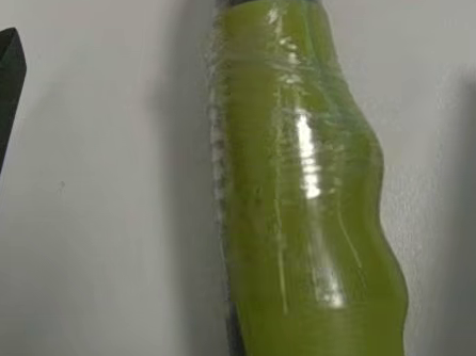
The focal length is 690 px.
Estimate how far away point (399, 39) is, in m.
0.146
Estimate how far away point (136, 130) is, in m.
0.141
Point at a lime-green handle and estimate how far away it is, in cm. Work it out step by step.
Position in the image: (318, 288)
Endpoints: (224, 241), (378, 212)
Size in the image = sqrt((378 - 224)**2 + (241 - 212)**2) = 157 px
Real size ~ 2.3 cm
Depth = focal length * real size / size in the image = 690 * 2.3 / 157 = 10.1 cm
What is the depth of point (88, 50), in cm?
14.8
